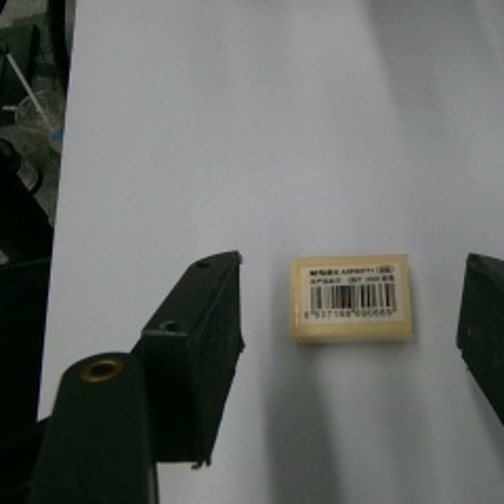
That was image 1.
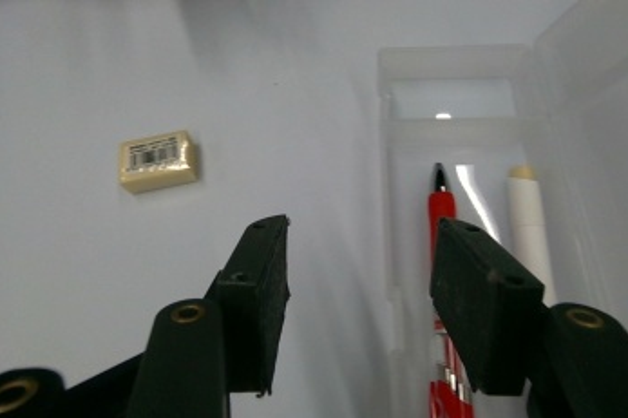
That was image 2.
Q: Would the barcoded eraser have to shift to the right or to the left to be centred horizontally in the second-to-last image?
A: left
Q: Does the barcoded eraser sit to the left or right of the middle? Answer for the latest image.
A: left
